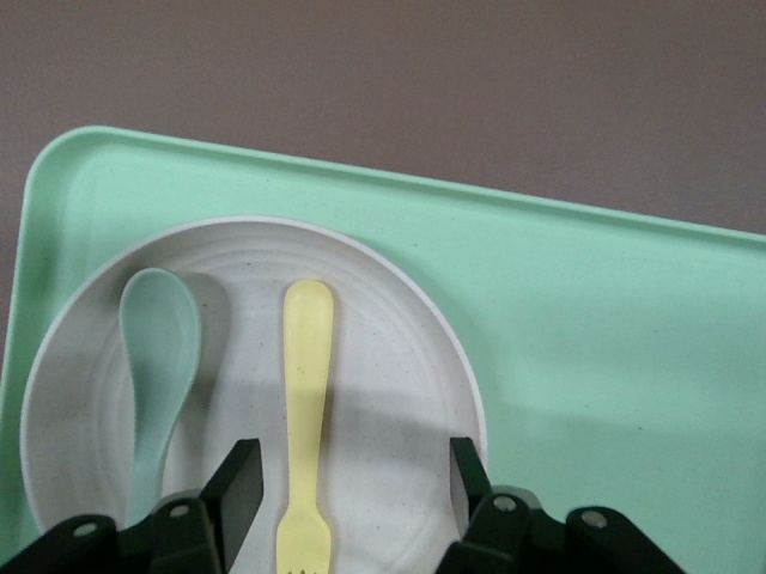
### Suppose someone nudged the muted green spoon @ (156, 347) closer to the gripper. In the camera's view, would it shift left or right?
right

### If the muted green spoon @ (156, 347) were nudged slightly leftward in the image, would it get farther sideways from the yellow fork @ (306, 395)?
yes

